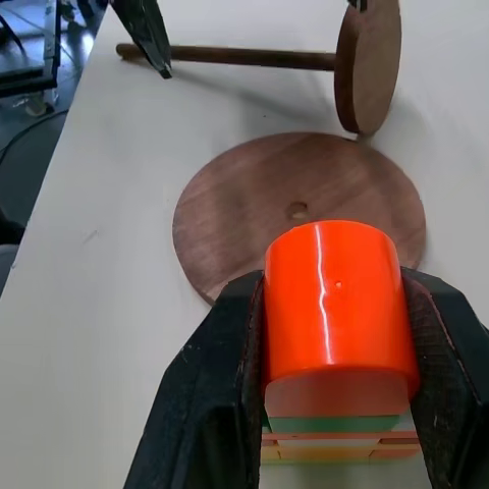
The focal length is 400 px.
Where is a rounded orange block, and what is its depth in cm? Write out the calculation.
Location: (338, 307)
Edges: (266, 326), (410, 326)
Span in the image = 410 - 266 = 144 px
Physical span: about 2.9 cm
Depth = focal length * physical span / span in the image = 400 * 2.9 / 144 = 8.1 cm
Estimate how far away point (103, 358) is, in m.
0.187
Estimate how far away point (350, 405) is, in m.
0.085
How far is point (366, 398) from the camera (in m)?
0.082
